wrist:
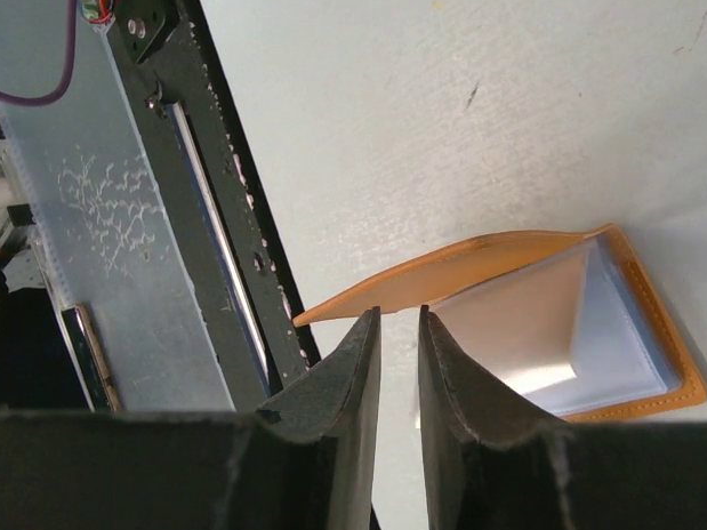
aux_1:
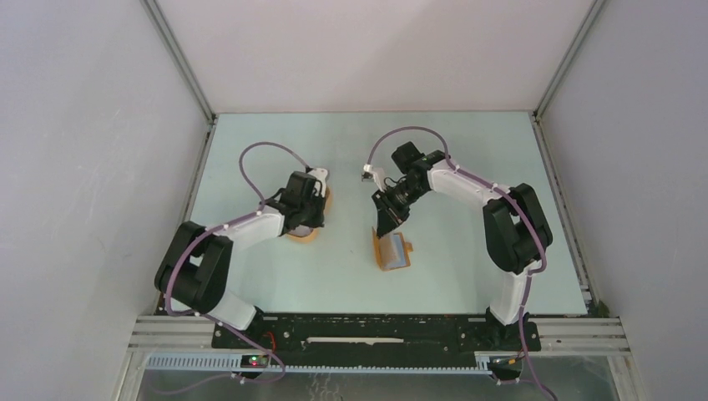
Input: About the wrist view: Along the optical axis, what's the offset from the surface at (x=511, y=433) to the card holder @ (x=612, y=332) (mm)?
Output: 118
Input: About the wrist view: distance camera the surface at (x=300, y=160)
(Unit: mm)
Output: 302
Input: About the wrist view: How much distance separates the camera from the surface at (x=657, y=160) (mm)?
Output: 165
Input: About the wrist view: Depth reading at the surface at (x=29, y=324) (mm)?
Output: 893
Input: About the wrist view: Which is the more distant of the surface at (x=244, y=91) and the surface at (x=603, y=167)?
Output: surface at (x=244, y=91)
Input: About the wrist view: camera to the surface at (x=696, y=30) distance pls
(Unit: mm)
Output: 148
